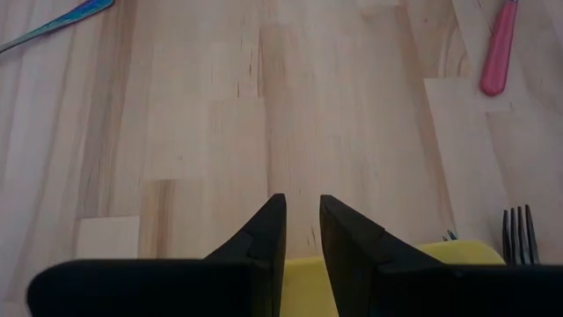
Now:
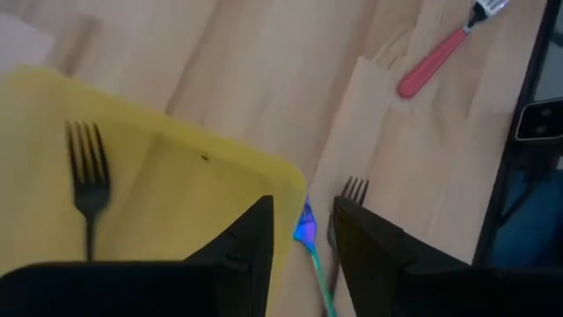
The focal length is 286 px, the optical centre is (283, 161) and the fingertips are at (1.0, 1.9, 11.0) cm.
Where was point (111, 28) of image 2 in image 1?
[185, 180]
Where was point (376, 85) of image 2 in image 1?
[458, 98]
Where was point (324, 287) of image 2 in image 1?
out of view
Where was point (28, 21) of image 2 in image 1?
[111, 214]
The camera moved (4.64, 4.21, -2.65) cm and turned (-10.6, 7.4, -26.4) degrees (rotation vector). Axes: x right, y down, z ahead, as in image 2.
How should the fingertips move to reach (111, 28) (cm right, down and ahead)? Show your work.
Same point in image 1: (185, 180)
Lens distortion: small
With the camera's turn undone = (185, 180) rotated by (10.6, -7.4, 26.4) degrees = (155, 70)
Disparity in x = 155 - 111 = 44 px
Pixels from centre = 155 - 283 = -128 px
Depth = (focal length * move right - pixels from centre * move ahead) / disparity = (286 * 4.64 - (-128) * (-2.65)) / 44 = (1327.04 - 339.2) / 44 = 987.84 / 44 = 22.5 cm
Right of the camera ~ -13.7 cm
Down from the camera ~ -10.6 cm
From the fingertips = (right, down, depth) - fingertips = (-13.7, -10.6, 22.5) - (1.0, 1.9, 11.0) = (-14.7, -12.5, 11.5) cm
If I closed now, would that point be between the fingertips? no
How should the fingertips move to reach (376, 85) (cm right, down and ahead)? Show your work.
Same point in image 1: (458, 98)
Lens distortion: small
With the camera's turn undone = (458, 98) rotated by (10.6, -7.4, 26.4) degrees = (437, 123)
Disparity in x = 437 - 376 = 61 px
Pixels from centre = 437 - 283 = 154 px
Depth = (focal length * move right - pixels from centre * move ahead) / disparity = (286 * 4.64 - 154 * (-2.65)) / 61 = (1327.04 - (-408.1)) / 61 = 1735.14 / 61 = 28.4 cm
Right of the camera = (x - centre x) * depth / focal length = (376 - 283) * 28.4 / 286 = 9.2 cm
Down from the camera = (y - centre y) * depth / focal length = (85 - 161) * 28.4 / 286 = -7.5 cm
From the fingertips = (right, down, depth) - fingertips = (9.2, -7.5, 28.4) - (1.0, 1.9, 11.0) = (8.2, -9.4, 17.4) cm
If I closed now, would that point be between the fingertips? no
